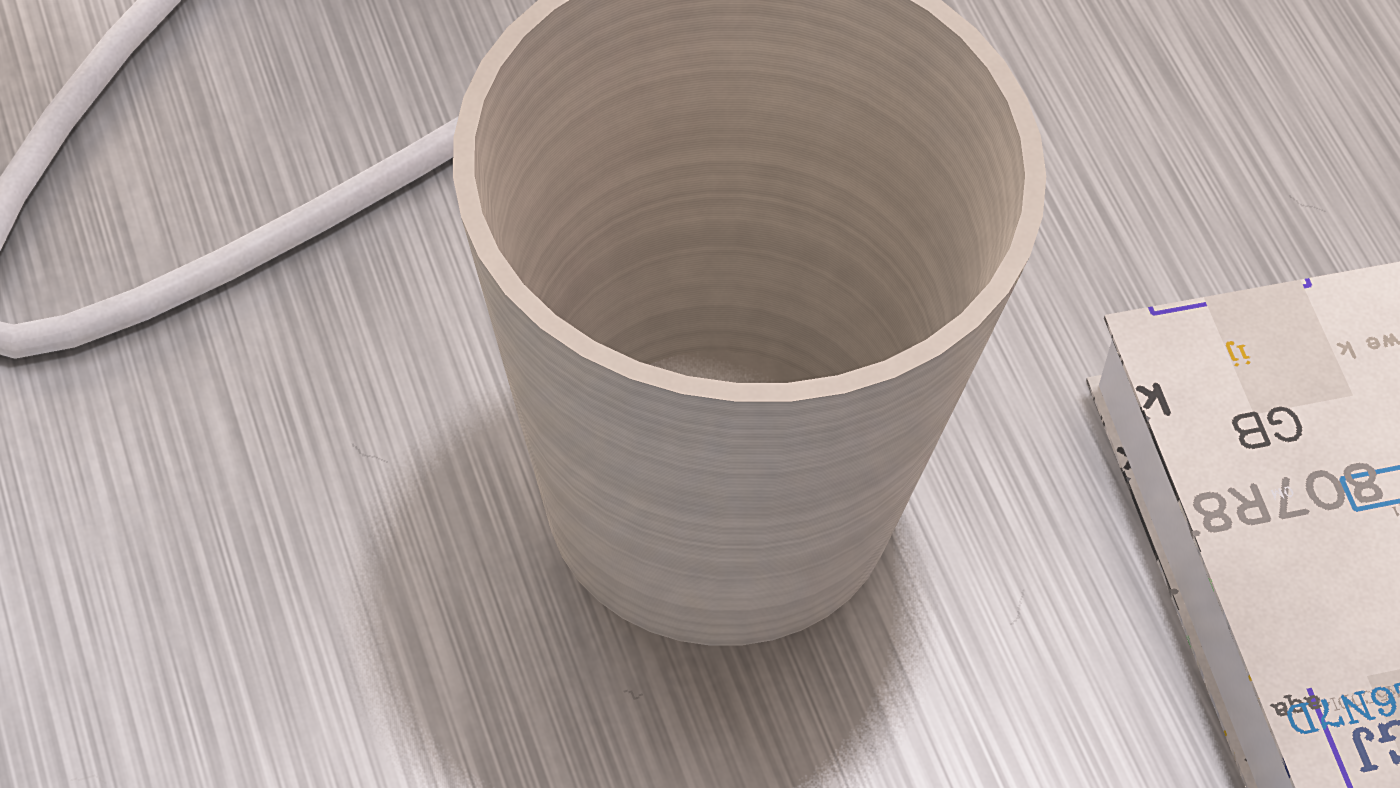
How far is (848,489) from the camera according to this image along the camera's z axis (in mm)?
390

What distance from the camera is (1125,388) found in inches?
17.89

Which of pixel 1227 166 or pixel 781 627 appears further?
pixel 1227 166

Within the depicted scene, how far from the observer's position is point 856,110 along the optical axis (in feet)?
1.370

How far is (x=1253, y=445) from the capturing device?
440mm

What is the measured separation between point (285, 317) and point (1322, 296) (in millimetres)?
179

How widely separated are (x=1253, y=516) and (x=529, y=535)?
0.388 feet

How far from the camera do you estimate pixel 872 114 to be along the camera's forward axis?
1.366 ft

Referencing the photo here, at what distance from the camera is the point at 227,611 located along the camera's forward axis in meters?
0.437

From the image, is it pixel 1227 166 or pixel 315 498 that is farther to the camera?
pixel 1227 166

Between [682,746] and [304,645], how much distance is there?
0.063 metres

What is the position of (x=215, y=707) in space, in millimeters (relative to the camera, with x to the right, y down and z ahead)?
(-77, 50, 427)

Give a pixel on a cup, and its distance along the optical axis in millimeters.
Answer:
[740, 267], 450 millimeters

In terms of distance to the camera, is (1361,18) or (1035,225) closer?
(1035,225)

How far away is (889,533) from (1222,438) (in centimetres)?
5.8

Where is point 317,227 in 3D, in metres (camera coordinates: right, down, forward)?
(-0.068, -0.030, 0.477)

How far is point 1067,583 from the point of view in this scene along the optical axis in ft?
1.466

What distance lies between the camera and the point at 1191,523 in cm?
43.1
